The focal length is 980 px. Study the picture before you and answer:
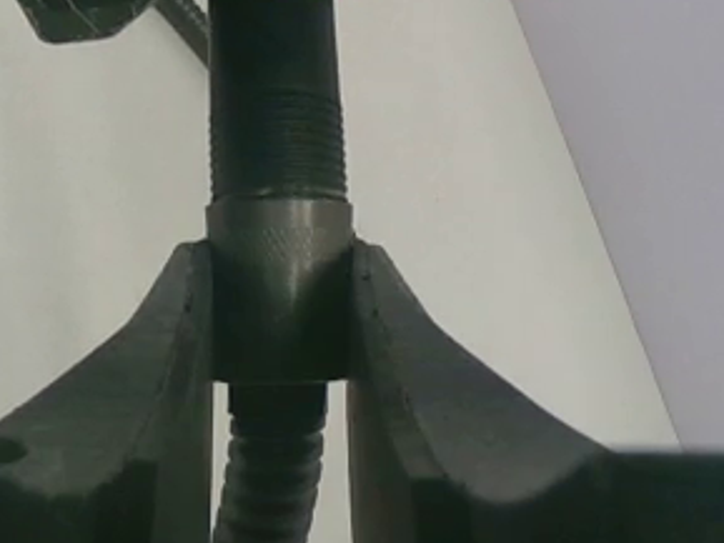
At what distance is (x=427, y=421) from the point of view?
86 millimetres

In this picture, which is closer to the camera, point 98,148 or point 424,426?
point 424,426

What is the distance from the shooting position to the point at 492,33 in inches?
26.06

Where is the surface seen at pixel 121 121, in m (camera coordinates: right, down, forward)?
(-0.095, -0.059, 0.377)

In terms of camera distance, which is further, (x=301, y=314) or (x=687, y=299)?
(x=687, y=299)

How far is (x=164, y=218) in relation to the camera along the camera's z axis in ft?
1.236

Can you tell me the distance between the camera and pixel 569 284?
2.026 ft

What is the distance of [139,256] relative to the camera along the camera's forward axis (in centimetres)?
36.2

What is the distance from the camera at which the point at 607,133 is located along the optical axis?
0.674 metres

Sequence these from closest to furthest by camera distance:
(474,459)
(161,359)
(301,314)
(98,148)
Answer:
(474,459), (161,359), (301,314), (98,148)

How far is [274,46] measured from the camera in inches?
5.39

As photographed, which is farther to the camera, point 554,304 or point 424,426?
point 554,304

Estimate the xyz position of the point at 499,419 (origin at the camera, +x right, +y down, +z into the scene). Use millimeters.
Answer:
(12, 12, 86)

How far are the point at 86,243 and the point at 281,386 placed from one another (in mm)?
228

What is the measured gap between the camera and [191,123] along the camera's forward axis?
406 millimetres

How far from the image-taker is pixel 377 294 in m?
0.122

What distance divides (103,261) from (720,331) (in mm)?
433

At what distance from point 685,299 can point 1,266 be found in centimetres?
46.9

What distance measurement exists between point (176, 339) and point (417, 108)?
45.9 cm

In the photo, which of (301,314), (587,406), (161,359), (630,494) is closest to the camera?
(630,494)

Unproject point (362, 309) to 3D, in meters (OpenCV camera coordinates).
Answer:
(0.000, 0.004, 0.120)

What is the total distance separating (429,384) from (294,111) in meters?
0.056
